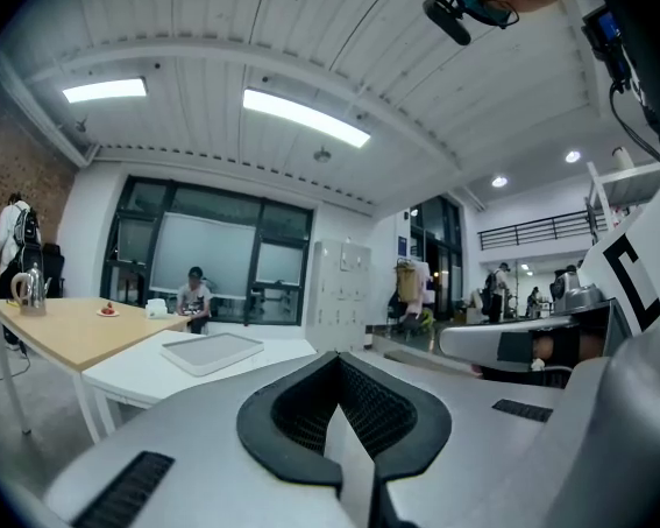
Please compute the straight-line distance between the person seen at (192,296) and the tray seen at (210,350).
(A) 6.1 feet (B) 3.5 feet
A

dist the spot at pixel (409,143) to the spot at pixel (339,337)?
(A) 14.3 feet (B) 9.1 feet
B

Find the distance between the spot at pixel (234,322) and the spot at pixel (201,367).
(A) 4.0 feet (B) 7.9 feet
B

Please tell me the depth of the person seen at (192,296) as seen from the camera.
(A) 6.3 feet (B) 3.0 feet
A

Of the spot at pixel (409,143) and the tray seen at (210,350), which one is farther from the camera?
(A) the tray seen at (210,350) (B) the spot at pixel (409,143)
B

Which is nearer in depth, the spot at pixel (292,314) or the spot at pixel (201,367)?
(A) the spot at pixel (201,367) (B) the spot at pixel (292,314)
A

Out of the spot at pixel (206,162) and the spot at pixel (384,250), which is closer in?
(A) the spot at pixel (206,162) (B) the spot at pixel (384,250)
A

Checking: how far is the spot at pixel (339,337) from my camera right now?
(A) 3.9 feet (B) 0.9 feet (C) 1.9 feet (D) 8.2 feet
D

